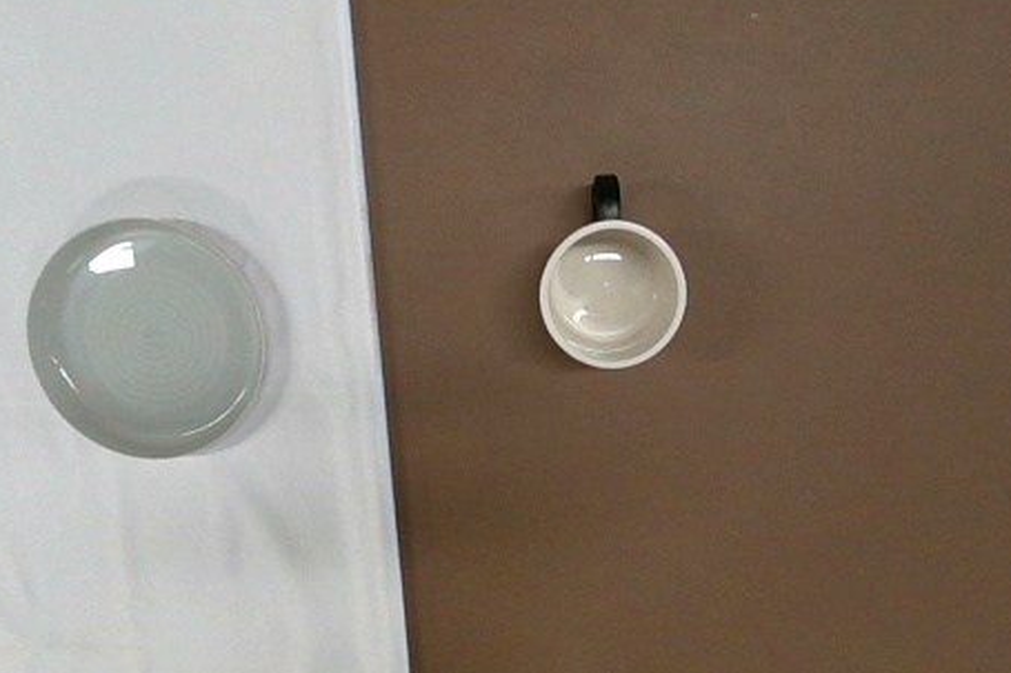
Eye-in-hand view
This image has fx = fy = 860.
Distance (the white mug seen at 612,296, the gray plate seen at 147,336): 14.0 inches
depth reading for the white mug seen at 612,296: 24.9 inches
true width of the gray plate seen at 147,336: 7.2 inches
